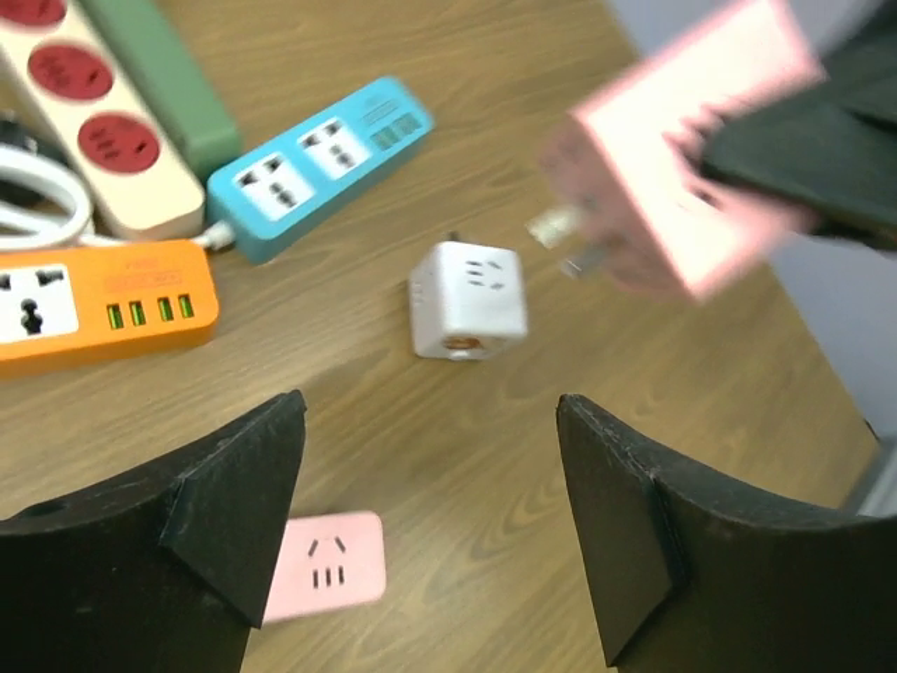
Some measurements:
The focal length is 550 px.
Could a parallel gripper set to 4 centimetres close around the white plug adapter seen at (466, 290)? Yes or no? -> No.
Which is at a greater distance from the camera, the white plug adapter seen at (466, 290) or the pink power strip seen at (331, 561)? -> The white plug adapter.
